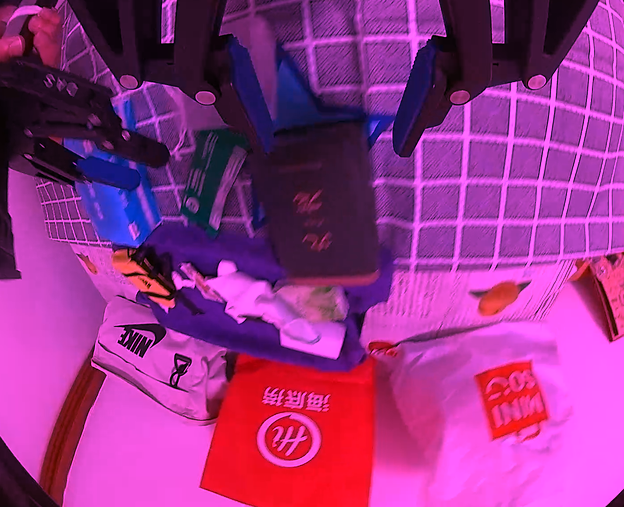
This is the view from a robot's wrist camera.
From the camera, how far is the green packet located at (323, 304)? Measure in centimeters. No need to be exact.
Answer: about 29cm
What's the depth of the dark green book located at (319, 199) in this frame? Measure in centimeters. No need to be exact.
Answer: about 18cm
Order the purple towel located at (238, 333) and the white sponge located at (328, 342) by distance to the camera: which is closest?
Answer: the white sponge
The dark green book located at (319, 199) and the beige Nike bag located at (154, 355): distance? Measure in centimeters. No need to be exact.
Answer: about 43cm
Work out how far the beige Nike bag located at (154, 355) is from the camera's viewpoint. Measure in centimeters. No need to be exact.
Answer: about 40cm
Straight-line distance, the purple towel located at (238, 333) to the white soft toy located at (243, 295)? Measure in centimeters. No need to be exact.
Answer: about 15cm
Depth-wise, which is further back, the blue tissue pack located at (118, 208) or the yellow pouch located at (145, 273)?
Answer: the yellow pouch
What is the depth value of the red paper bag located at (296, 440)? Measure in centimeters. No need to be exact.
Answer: about 31cm
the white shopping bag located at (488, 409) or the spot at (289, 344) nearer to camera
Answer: the white shopping bag located at (488, 409)
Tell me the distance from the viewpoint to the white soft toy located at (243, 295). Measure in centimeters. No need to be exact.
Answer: about 30cm
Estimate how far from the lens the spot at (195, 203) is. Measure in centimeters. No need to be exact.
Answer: about 28cm
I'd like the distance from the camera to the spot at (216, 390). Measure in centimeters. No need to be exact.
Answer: about 42cm
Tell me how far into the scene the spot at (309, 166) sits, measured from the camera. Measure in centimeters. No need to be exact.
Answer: about 16cm
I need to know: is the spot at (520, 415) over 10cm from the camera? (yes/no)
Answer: yes
